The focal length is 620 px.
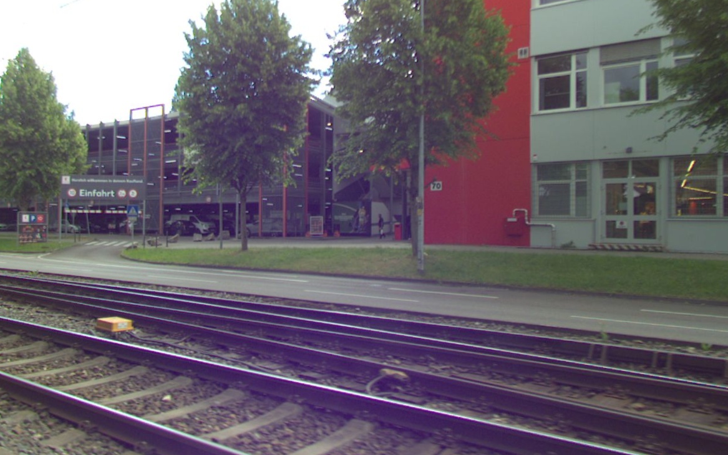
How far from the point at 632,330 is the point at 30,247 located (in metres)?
38.9

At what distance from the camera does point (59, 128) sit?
126ft

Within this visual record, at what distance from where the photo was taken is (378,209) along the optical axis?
51.2 m

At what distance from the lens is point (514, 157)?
2839 centimetres

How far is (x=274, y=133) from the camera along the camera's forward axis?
27.0 m

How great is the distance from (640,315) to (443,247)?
16626 millimetres

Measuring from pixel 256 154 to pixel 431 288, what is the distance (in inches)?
454

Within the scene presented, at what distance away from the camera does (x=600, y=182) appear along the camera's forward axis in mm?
26844

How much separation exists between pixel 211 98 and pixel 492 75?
11.6 m

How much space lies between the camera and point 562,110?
27.5m

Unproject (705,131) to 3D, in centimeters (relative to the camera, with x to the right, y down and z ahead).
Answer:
(1031, -290, 2068)

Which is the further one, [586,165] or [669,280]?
[586,165]

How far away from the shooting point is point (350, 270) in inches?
896

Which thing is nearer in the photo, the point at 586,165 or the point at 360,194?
the point at 586,165

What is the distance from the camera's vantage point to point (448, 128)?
22847mm

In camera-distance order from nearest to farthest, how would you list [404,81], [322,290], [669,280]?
[322,290] → [669,280] → [404,81]

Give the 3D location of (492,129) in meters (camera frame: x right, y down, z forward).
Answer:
(5.65, -4.29, 28.88)

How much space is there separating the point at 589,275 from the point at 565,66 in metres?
13.4

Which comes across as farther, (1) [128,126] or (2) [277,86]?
(1) [128,126]

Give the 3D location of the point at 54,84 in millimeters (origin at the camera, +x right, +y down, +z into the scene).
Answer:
(-20601, -9303, 38850)

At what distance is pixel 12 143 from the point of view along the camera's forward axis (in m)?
36.8

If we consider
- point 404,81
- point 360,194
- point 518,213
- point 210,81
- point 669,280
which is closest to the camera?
point 669,280

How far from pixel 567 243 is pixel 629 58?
7.51 meters
